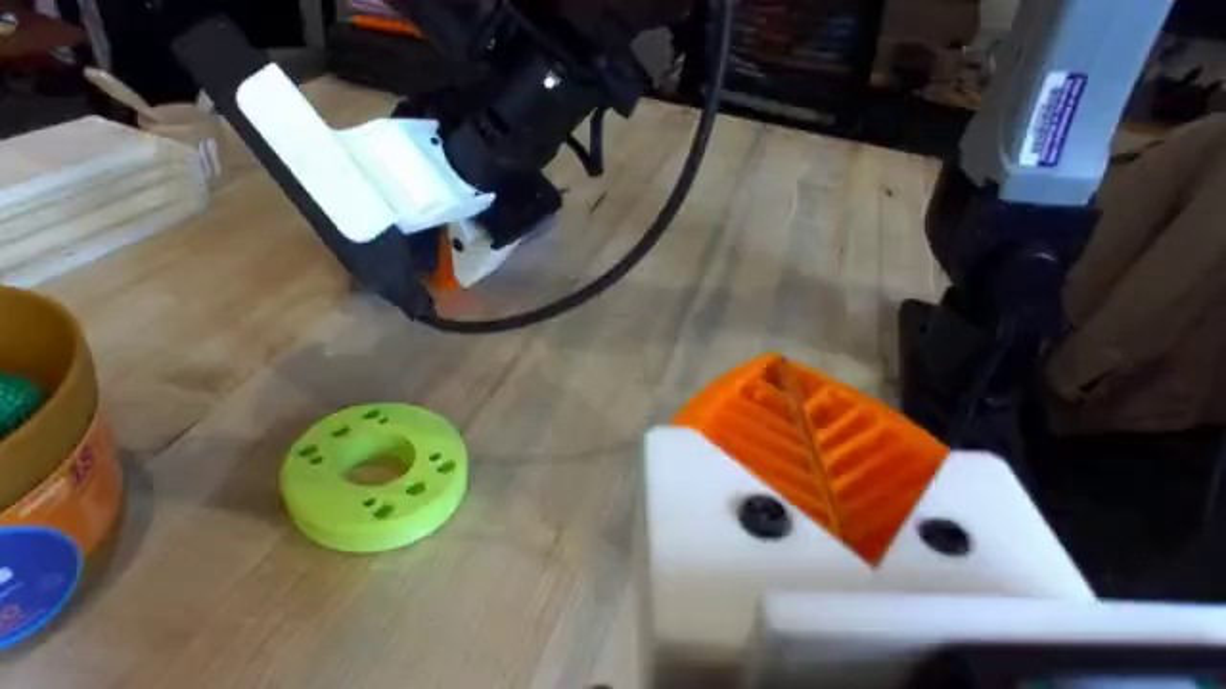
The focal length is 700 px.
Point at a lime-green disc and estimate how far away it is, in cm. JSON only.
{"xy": [359, 517], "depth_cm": 31.9}
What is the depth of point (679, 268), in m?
0.577
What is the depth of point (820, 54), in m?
1.704
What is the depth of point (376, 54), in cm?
81.8
